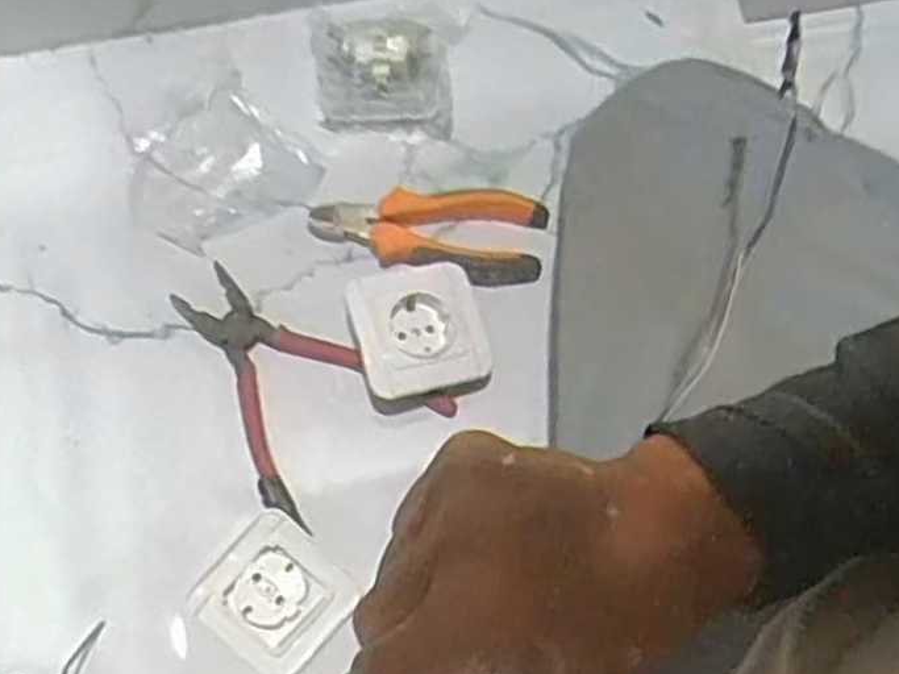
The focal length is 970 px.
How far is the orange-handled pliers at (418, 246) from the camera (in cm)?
63.9
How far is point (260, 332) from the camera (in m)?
0.595
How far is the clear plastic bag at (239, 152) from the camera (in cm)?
65.6
